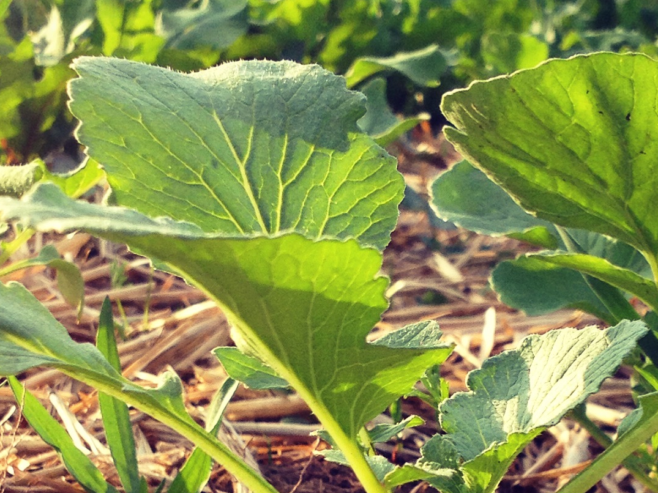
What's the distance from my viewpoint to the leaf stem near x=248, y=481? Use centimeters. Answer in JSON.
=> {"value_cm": 29.3}
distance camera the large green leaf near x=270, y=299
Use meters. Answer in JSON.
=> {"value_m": 0.257}
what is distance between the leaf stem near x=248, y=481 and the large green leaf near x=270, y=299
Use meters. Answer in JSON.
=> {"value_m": 0.052}
